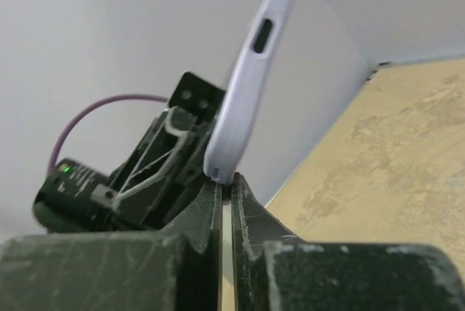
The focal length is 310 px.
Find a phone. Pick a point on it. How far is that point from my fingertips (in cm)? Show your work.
Where the fingertips would meet: pixel (226, 198), depth ≈ 14.8 cm
Phone: pixel (232, 132), depth ≈ 10.5 cm
Forward = object depth − fingertip depth = 10.5 − 14.8 = -4.3 cm
Right of the fingertips ≈ 0.2 cm
Down from the fingertips ≈ -3.0 cm
Straight-line distance = √(forward² + right² + down²) = √((-4.3)² + 0.2² + (-3.0)²) = 5.2 cm
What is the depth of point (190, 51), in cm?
71.2
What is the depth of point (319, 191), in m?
0.646
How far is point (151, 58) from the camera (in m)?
0.694
